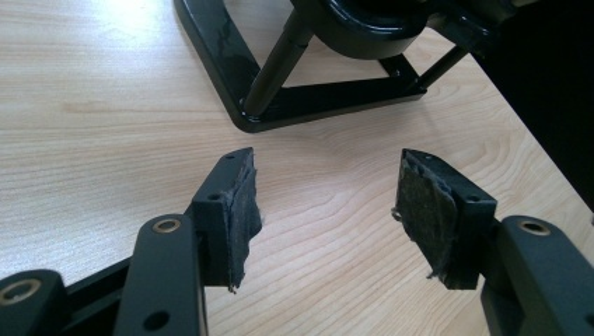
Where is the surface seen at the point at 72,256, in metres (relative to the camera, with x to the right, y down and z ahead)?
(-0.099, 0.040, 0.133)

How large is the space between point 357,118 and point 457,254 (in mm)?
230

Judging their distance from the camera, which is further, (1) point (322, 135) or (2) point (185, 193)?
(1) point (322, 135)

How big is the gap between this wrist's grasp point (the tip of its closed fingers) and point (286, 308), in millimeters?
93

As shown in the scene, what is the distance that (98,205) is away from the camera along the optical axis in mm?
148

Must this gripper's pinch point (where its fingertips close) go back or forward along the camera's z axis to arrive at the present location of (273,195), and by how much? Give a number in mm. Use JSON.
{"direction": "forward", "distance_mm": 88}

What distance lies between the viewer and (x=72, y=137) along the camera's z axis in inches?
6.17

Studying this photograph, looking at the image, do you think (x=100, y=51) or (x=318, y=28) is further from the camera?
(x=100, y=51)

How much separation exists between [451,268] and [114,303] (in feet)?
0.251

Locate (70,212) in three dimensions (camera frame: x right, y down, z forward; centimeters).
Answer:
(-10.5, 2.1, 14.1)

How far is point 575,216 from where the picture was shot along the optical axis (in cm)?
44.3

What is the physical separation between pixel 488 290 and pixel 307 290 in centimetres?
12.6

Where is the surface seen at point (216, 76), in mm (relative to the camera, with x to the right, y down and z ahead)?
(-57, -66, 219)

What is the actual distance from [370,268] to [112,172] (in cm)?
17.1

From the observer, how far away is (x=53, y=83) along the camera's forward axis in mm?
166

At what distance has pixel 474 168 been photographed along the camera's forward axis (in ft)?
1.175

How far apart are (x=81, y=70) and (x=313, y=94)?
16.2 centimetres

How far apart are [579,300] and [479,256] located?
2.4 centimetres

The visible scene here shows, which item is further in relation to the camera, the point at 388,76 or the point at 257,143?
the point at 388,76

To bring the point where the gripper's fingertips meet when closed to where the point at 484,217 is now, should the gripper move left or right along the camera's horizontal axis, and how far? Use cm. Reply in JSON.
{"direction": "right", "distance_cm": 3.3}

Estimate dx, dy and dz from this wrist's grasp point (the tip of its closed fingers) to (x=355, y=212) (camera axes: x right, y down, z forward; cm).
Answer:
(3.4, 2.7, 11.8)

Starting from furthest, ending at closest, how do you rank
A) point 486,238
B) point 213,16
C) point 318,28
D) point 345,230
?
point 213,16, point 345,230, point 318,28, point 486,238

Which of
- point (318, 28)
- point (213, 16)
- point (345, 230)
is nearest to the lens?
point (318, 28)

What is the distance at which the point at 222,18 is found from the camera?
0.804 ft

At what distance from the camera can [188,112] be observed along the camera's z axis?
0.200 metres

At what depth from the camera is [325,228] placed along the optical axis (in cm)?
20.9

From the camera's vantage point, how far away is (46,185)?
14.1 cm
